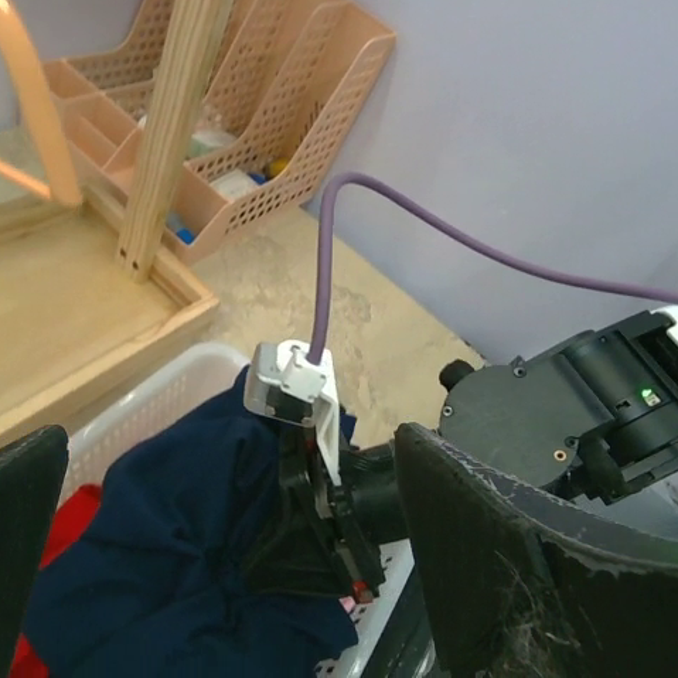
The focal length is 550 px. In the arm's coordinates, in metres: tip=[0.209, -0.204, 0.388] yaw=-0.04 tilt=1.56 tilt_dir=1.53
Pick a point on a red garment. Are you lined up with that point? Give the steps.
Red garment: pixel (75, 514)
Going straight down, the gripper lands at: (108, 644)
Error right in the image ≈ -0.034 m
Error up in the image ≈ 0.097 m
Image right, in the arm's axes = (cos(yaw), sin(yaw)) = (cos(-0.04), sin(-0.04)) = (0.999, -0.040)
Image up, in the arm's axes = (-sin(yaw), cos(yaw)) = (0.040, 0.999)
Move = error right × image right + error up × image up = -0.034 × (0.999, -0.040) + 0.097 × (0.040, 0.999) = (-0.030, 0.098) m
Target = tip + move = (0.209, -0.204) + (-0.030, 0.098) = (0.179, -0.106) m
Distance to move = √((-0.030)² + 0.098²) = 0.102 m
Lined up (within 0.02 m)? 0.102 ≥ 0.02, so no
